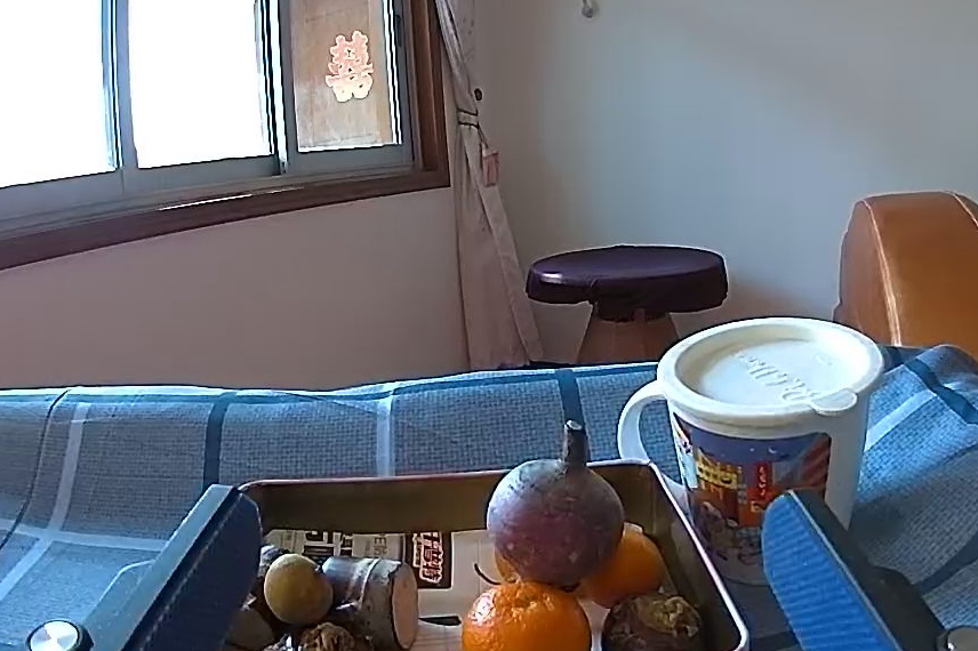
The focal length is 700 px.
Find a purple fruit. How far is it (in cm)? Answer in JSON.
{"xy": [554, 512], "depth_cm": 24.4}
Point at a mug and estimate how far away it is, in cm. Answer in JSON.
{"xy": [801, 378], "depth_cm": 28.1}
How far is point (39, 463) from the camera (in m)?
0.371
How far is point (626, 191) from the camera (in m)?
2.489
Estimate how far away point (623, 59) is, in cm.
238.6
